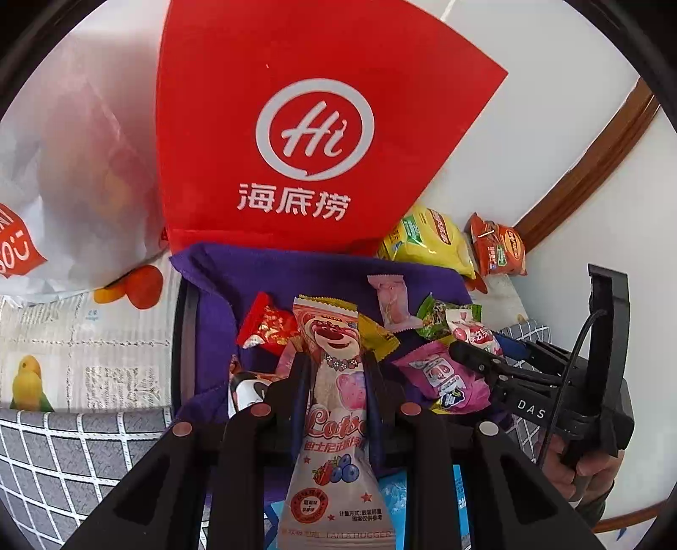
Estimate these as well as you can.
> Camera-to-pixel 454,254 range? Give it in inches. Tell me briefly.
It's about 14.1 inches away.
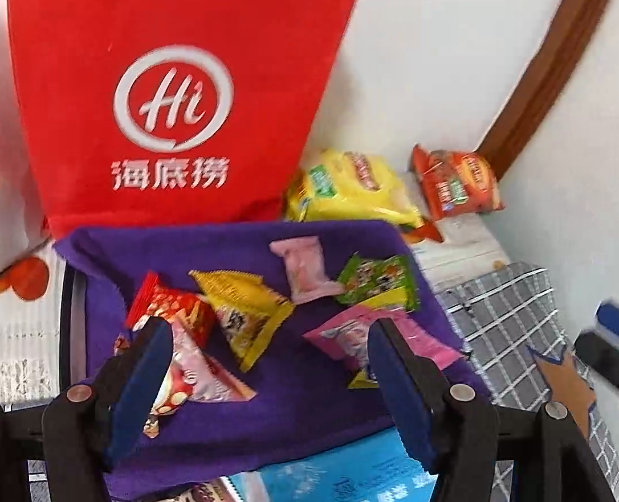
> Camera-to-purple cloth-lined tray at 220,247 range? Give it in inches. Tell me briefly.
It's about 12.5 inches away.
